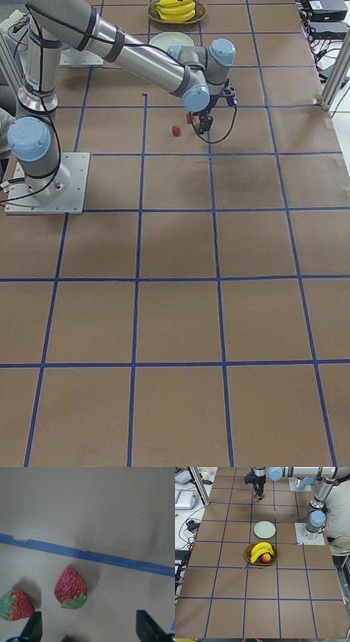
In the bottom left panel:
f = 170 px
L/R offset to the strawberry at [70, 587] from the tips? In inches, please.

left by 0.6 in

